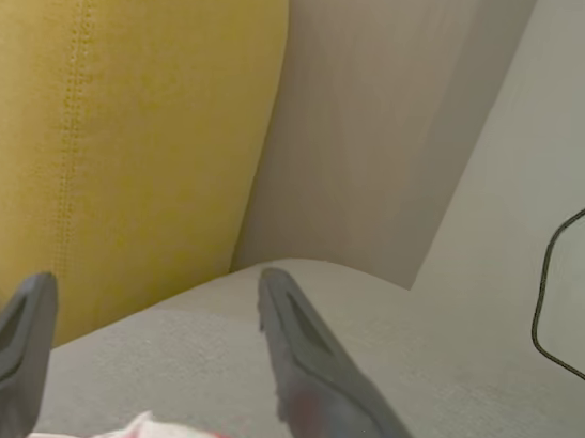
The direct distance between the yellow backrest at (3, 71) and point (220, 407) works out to thirty centimetres.
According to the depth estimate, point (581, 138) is seventy-three centimetres from the camera.
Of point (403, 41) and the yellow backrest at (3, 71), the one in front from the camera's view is the yellow backrest at (3, 71).
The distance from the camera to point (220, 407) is thirty-one centimetres.
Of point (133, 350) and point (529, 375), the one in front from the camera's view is point (133, 350).
